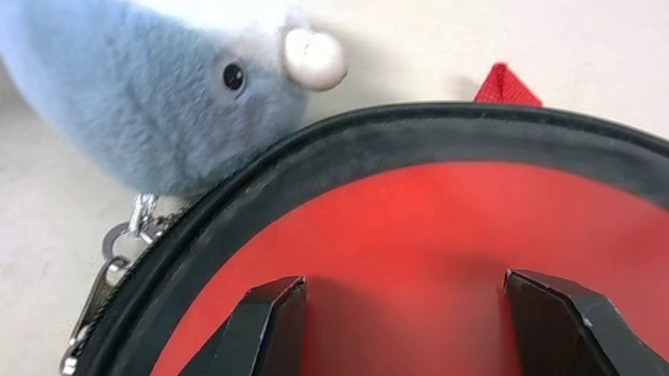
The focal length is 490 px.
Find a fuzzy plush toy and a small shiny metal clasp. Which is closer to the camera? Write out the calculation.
Fuzzy plush toy: pixel (148, 81), depth ≈ 10.0 cm
Small shiny metal clasp: pixel (118, 248), depth ≈ 13.2 cm
Depths: 10.0 < 13.2
Closer to the camera: fuzzy plush toy
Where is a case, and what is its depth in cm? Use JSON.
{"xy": [455, 265], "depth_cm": 11.5}
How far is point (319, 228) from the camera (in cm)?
12.0
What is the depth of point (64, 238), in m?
0.135
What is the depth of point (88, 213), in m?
0.139
